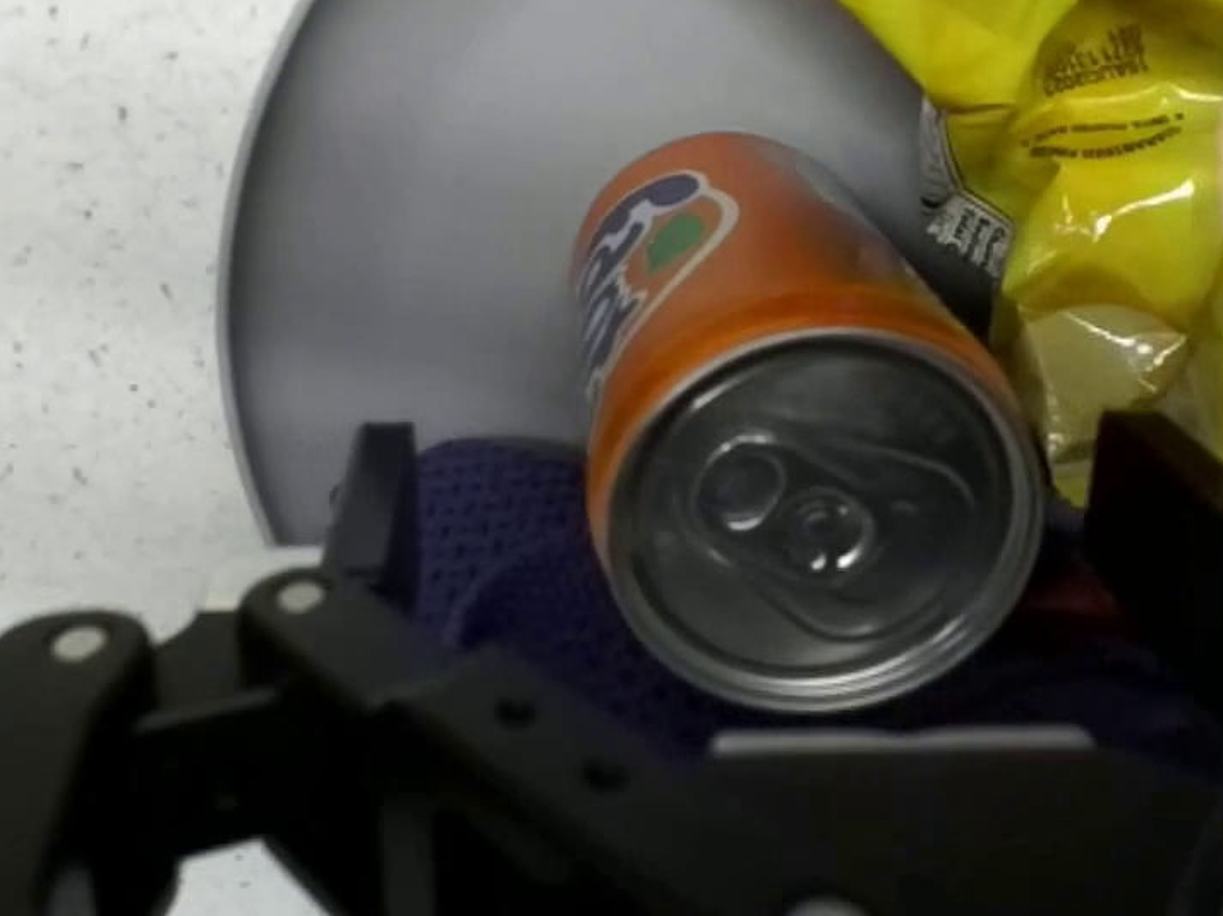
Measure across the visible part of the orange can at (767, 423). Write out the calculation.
Actual size ≈ 5.2 cm
Edge pixels: (591, 430), (1023, 413)
Size in the image = √((1023 - 591)² + (430 - 413)²) = 432 px
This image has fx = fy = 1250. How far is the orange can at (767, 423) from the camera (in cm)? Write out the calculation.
Depth = focal length · actual size / size in the image = 1250 · 5.2 / 432 = 15.0 cm
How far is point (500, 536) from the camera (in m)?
0.229
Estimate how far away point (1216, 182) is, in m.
0.210
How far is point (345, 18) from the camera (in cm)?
22.7
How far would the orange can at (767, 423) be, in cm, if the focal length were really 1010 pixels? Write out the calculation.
Depth = focal length · actual size / size in the image = 1010 · 5.2 / 432 = 12.2 cm
